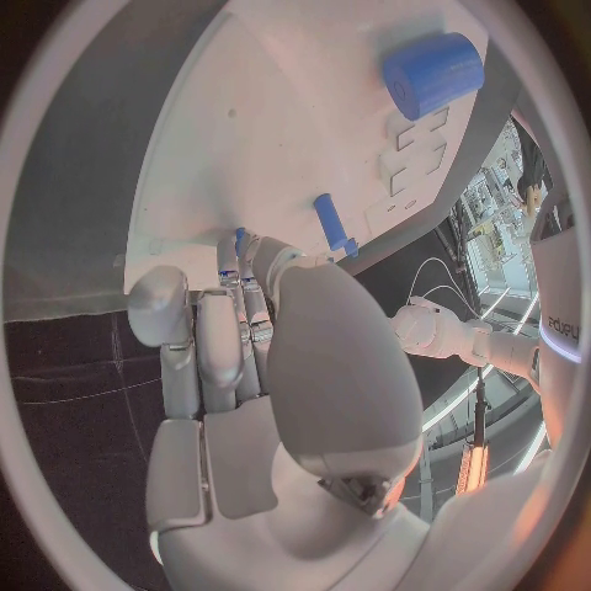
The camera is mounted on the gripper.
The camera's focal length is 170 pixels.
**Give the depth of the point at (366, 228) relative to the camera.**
0.254 metres

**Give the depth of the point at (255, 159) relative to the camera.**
0.089 metres

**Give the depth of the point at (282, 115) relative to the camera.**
0.070 metres

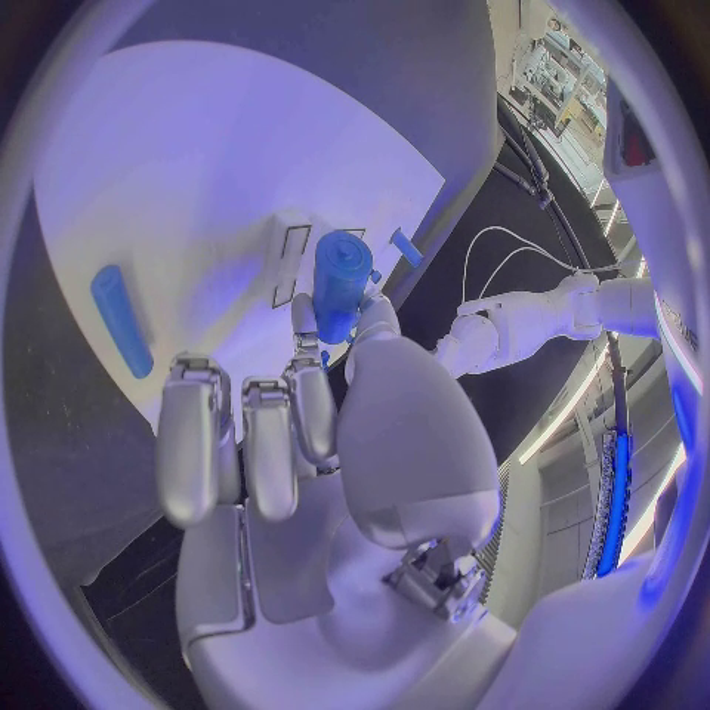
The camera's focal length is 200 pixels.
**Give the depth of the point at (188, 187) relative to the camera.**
0.054 metres

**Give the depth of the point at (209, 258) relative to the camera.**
0.084 metres

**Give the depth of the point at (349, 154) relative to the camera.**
0.104 metres

